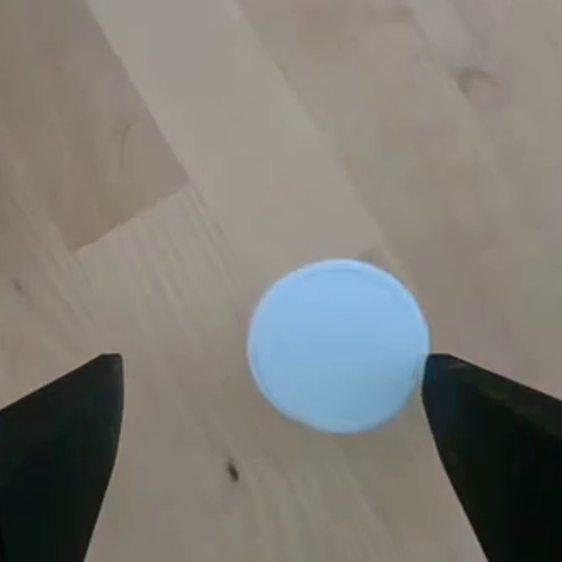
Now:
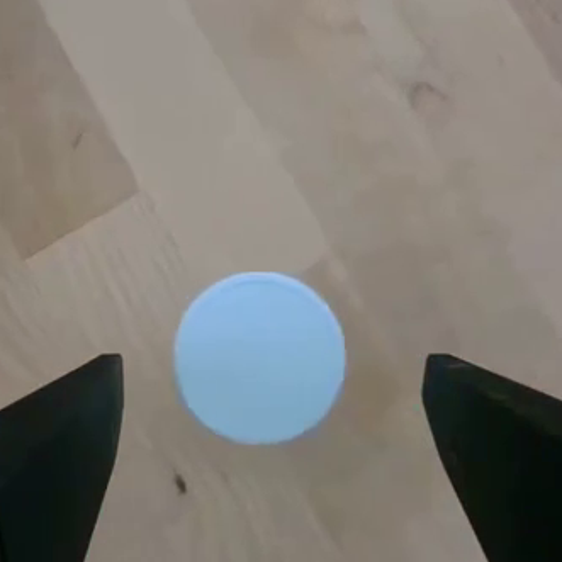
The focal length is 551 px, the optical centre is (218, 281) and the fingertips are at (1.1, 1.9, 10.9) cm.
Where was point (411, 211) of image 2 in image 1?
[463, 199]
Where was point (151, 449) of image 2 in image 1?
[203, 436]
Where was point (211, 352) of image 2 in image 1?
[292, 333]
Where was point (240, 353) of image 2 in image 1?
[322, 334]
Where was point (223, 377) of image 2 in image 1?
[305, 358]
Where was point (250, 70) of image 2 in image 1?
[298, 61]
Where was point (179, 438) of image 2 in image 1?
[234, 426]
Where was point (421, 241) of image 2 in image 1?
[473, 229]
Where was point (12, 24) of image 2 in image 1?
[59, 19]
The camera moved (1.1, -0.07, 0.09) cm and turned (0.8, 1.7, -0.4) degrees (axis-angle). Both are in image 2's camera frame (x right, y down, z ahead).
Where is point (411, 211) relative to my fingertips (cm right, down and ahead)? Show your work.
In image 1: (463, 199)
Lens distortion: small
Without the rotation = (463, 199) rotated by (-0.8, -1.7, 0.4) degrees = (444, 209)
Disparity in x = 444 - 411 = 33 px
Pixels from centre = 444 - 218 = 226 px
Depth = (focal length * move right - pixels from centre * move ahead) / disparity = (551 * 1.1 - 226 * 0.09) / 33 = (606.1 - 20.34) / 33 = 585.76 / 33 = 17.8 cm
Right of the camera = (x - centre x) * depth / focal length = (411 - 218) * 17.8 / 551 = 6.2 cm
Down from the camera = (y - centre y) * depth / focal length = (211 - 281) * 17.8 / 551 = -2.3 cm
From the fingertips = (right, down, depth) - fingertips = (6.2, -2.3, 17.8) - (1.1, 1.9, 10.9) = (5.1, -4.2, 6.9) cm
If I closed now, would that point be between the fingertips? no
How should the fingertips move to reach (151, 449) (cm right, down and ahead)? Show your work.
In image 1: (203, 436)
Lens distortion: small
Without the rotation = (203, 436) rotated by (-0.8, -1.7, 0.4) degrees = (185, 444)
Disparity in x = 185 - 151 = 34 px
Pixels from centre = 185 - 218 = -33 px
Depth = (focal length * move right - pixels from centre * move ahead) / disparity = (551 * 1.1 - (-33) * 0.09) / 34 = (606.1 - (-2.97)) / 34 = 609.07 / 34 = 17.9 cm
Right of the camera = (x - centre x) * depth / focal length = (151 - 218) * 17.9 / 551 = -2.2 cm
Down from the camera = (y - centre y) * depth / focal length = (449 - 281) * 17.9 / 551 = 5.5 cm
From the fingertips = (right, down, depth) - fingertips = (-2.2, 5.5, 17.9) - (1.1, 1.9, 10.9) = (-3.3, 3.6, 7.0) cm
If I closed now, would that point be between the fingertips? no
